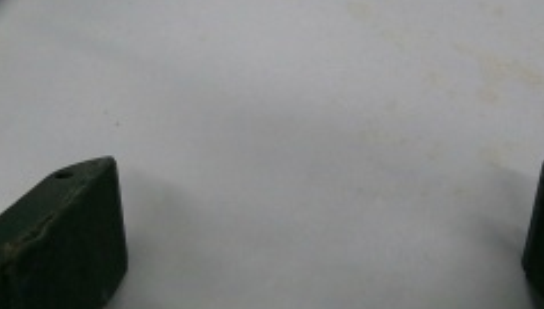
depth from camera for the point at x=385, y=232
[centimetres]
It's 10.4 centimeters away.
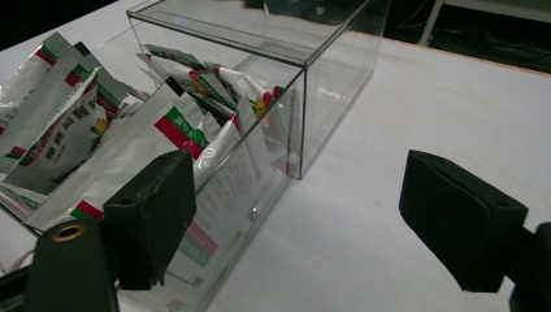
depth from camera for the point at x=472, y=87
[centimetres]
It's 32.0 centimeters away.
